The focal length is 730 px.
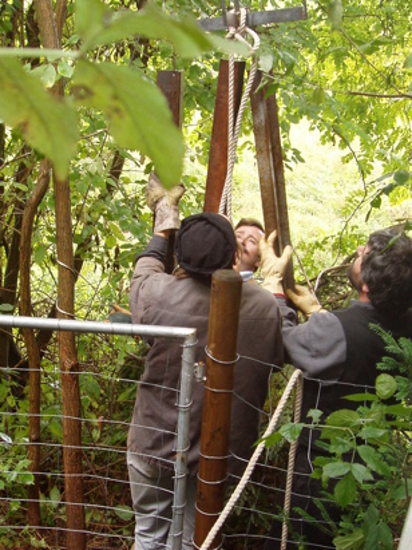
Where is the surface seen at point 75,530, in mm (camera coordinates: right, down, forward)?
(-536, 1050, 2936)

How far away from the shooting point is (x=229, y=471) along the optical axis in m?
2.91

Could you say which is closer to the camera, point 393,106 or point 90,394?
point 90,394

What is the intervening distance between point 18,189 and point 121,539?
207cm

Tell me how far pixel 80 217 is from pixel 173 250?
3.48 ft

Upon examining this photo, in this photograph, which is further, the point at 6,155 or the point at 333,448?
the point at 6,155

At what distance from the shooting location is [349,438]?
2045mm

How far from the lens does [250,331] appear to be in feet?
9.33

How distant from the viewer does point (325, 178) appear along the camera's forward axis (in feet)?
36.5

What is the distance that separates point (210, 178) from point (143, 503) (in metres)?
1.39

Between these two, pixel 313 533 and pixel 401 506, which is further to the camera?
pixel 313 533

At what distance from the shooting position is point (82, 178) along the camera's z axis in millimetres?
3350

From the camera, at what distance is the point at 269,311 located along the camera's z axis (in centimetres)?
287

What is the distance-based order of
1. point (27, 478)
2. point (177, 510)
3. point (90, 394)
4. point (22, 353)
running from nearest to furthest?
point (177, 510) → point (27, 478) → point (90, 394) → point (22, 353)

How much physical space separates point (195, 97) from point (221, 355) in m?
2.17

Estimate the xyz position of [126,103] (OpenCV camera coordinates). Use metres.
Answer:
(-0.04, -0.08, 0.35)

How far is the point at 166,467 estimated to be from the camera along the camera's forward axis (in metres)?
2.87

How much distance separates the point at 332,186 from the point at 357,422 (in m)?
9.15

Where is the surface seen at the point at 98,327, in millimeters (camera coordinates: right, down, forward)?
(-369, 180, 2488)

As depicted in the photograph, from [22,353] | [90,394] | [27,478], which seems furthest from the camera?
[22,353]

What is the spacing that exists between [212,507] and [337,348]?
2.58ft

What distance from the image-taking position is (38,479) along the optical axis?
3527 millimetres

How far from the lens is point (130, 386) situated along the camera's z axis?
4.22m
